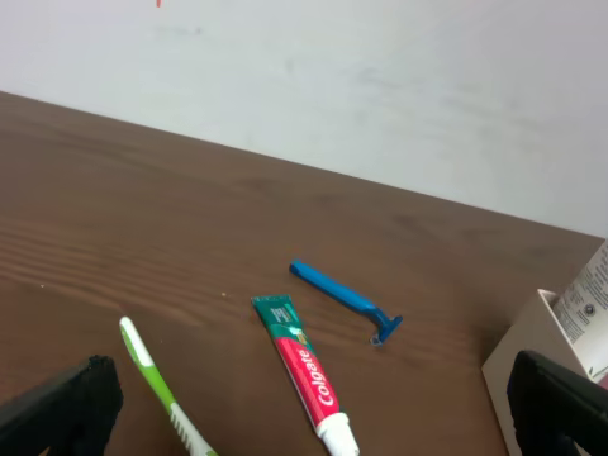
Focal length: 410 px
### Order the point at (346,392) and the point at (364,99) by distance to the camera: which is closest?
The point at (346,392)

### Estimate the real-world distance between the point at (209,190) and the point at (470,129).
Roughly 0.370 m

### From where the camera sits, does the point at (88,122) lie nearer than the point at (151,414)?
No

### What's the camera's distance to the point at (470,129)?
Roughly 0.578 m

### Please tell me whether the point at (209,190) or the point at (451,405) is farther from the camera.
The point at (209,190)

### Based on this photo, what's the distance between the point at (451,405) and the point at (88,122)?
Roughly 0.555 m

